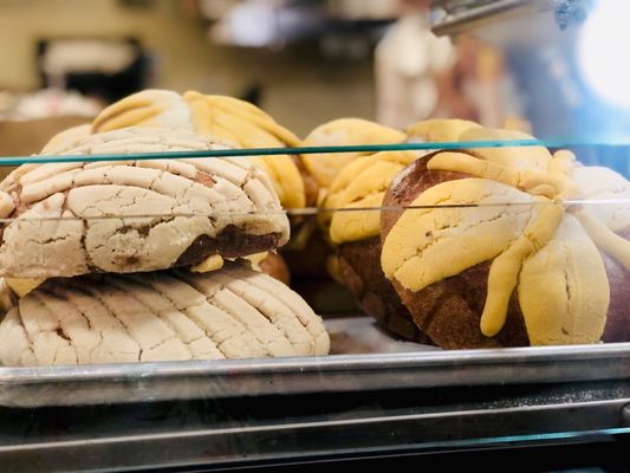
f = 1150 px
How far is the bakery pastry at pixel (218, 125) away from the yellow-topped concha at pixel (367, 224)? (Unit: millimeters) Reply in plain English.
The distance from the bakery pastry at pixel (218, 125) to the yellow-topped concha at pixel (367, 224) is 88 mm.
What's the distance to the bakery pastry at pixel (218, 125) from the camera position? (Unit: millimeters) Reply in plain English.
By my estimate, the bakery pastry at pixel (218, 125) is 563 mm from the camera.
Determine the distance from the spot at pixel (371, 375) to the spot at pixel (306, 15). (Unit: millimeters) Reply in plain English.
The spot at pixel (371, 375) and the spot at pixel (306, 15) are 214 mm apart.
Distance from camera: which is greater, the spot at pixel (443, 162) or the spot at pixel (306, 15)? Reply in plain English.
Comparing how far the spot at pixel (443, 162) and the spot at pixel (306, 15) are from the camera, the farther is the spot at pixel (306, 15).
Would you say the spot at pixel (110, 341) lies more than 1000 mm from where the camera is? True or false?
False
